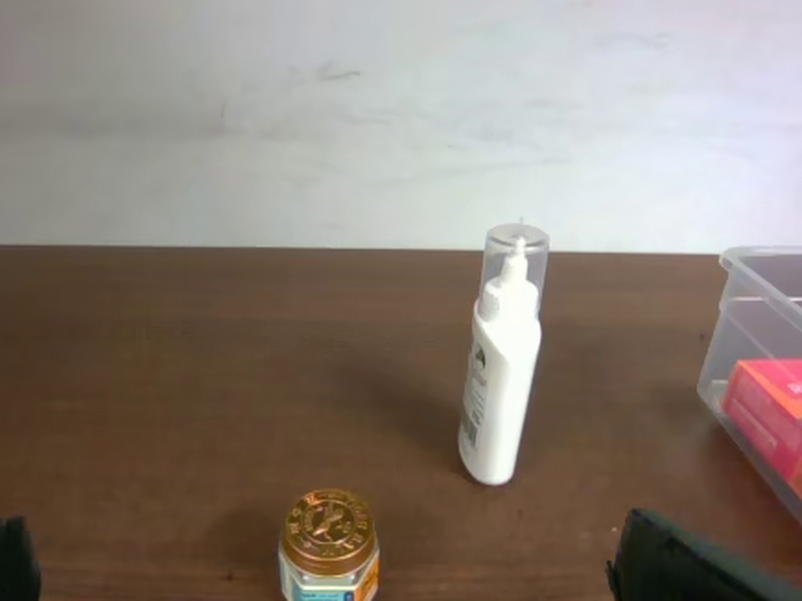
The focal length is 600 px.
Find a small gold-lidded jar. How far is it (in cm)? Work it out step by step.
Location: (327, 553)
Edge pixels: (279, 557), (378, 557)
Span in pixels = 378 - 279 = 99 px
Physical span ≈ 4.2 cm
Distance from the camera = focal length × physical span / span in pixels = 600 × 4.2 / 99 = 25.5 cm
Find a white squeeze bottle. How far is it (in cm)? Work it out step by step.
Location: (507, 334)
Edge pixels: (470, 357), (534, 364)
Span in pixels = √((534 - 470)² + (364 - 357)²) = 64 px
Physical span ≈ 3.2 cm
Distance from the camera = focal length × physical span / span in pixels = 600 × 3.2 / 64 = 30.0 cm
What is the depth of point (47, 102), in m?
0.583
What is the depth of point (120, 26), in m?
0.544
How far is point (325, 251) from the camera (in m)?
0.634
